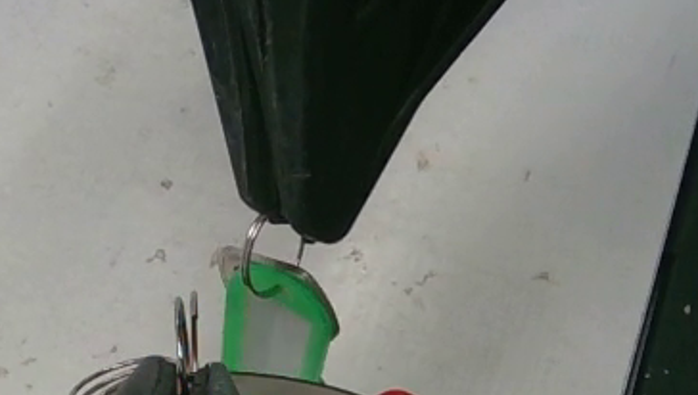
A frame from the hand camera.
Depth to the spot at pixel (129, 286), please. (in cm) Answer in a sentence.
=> The spot at pixel (129, 286) sits about 31.7 cm away.
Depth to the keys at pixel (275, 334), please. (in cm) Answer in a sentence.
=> The keys at pixel (275, 334) sits about 14.9 cm away.
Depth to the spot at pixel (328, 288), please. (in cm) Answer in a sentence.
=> The spot at pixel (328, 288) sits about 32.2 cm away.
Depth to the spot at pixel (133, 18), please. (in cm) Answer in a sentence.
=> The spot at pixel (133, 18) sits about 41.7 cm away.
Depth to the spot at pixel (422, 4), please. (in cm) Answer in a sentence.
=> The spot at pixel (422, 4) sits about 12.8 cm away.
